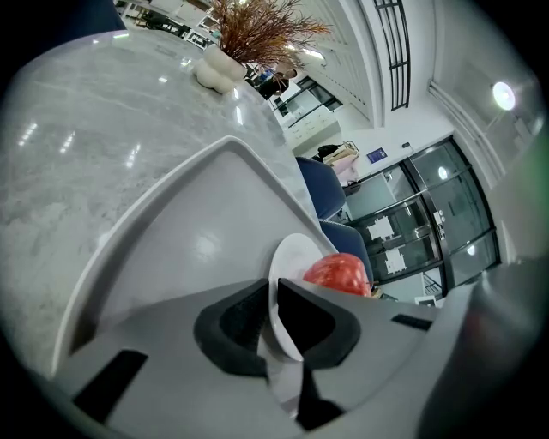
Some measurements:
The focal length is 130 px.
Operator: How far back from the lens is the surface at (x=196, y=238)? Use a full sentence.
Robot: Relative to the camera, the surface at (x=196, y=238) sits at a depth of 8.5 cm.
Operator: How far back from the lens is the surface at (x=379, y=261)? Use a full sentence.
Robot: Relative to the camera, the surface at (x=379, y=261) sits at a depth of 251.0 cm.
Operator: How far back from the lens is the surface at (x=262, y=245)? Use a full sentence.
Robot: Relative to the camera, the surface at (x=262, y=245) sits at a depth of 13.4 cm.
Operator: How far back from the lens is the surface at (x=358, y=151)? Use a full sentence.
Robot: Relative to the camera, the surface at (x=358, y=151) sits at a depth of 250.5 cm.
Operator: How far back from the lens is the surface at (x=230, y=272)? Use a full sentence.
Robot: Relative to the camera, the surface at (x=230, y=272) sits at a depth of 9.6 cm.
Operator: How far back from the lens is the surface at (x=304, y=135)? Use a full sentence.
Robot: Relative to the camera, the surface at (x=304, y=135) sits at a depth of 322.3 cm.
